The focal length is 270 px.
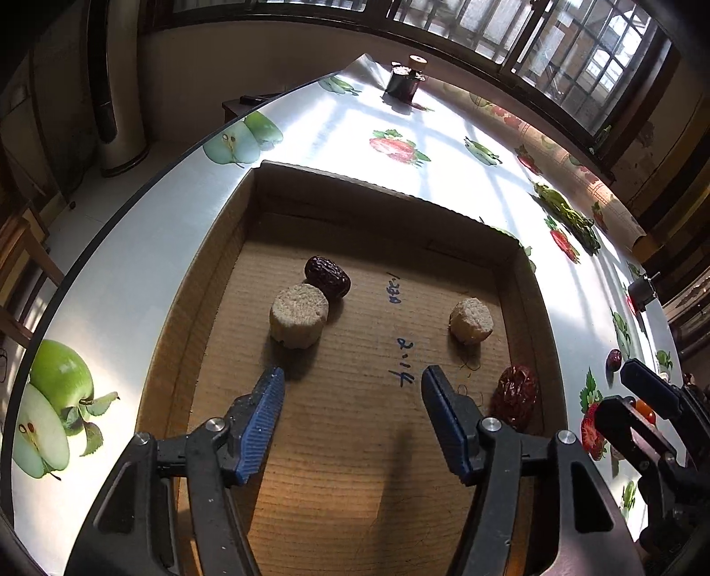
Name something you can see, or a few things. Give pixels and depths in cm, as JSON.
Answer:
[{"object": "reddish date", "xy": [517, 393], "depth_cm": 12.9}, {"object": "shallow cardboard tray", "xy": [380, 194], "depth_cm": 16.7}, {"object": "dark date", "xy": [327, 275], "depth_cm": 14.4}]

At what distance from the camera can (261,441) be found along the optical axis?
0.08m

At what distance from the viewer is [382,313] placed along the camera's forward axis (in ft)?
0.51

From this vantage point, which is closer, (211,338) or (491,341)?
(211,338)

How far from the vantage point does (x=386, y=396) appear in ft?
0.43

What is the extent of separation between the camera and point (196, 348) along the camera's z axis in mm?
113

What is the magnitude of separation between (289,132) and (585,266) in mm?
424

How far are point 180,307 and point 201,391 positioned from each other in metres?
0.04

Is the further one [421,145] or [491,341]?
[421,145]

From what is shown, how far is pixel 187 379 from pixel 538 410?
0.20 metres

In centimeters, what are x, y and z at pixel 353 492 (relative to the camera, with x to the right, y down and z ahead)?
(0.0, 9.0, 10.3)

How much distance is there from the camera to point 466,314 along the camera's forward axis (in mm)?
154

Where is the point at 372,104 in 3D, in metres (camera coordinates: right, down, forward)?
(0.030, -0.303, 0.348)

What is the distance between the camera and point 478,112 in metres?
0.44

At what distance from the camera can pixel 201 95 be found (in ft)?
3.22

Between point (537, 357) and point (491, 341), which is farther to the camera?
point (491, 341)

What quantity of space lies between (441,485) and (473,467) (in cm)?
7.3

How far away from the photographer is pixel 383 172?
0.24m
